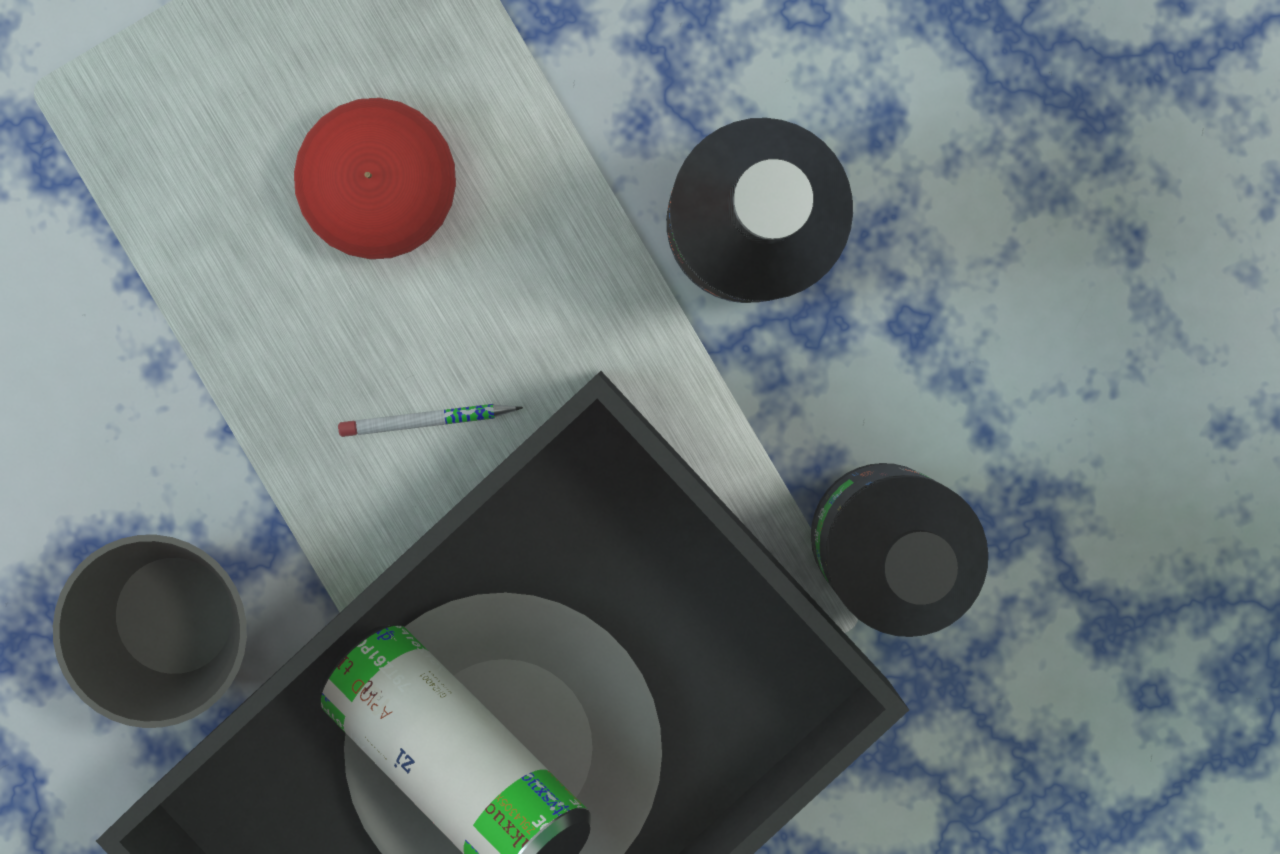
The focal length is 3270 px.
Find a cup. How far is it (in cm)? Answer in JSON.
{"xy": [149, 631], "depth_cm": 154.6}
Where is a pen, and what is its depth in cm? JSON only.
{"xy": [423, 419], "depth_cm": 153.7}
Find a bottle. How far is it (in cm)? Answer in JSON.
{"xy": [899, 549], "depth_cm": 134.2}
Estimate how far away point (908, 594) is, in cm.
134.2
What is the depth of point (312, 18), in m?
1.54
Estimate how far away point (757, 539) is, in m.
1.54
